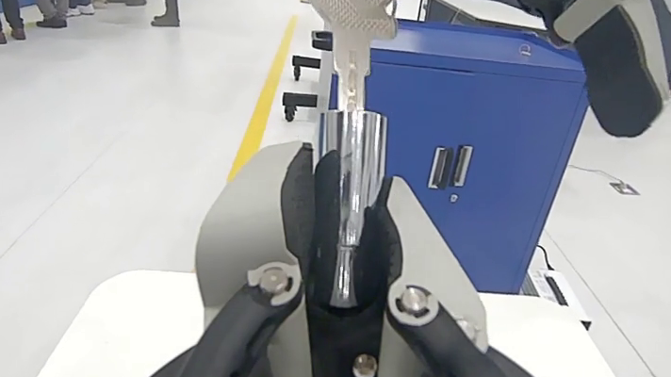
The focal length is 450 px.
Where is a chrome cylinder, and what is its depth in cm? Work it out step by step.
Position in the image: (356, 137)
Edge pixels: (347, 307), (353, 111)
Span in pixels = √((353 - 347)² + (307 - 111)²) = 196 px
True span ≈ 4.9 cm
Depth = focal length · true span / span in pixels = 450 · 4.9 / 196 = 11.2 cm
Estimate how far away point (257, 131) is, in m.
2.52
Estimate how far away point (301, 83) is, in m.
3.34
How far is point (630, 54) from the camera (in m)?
0.13
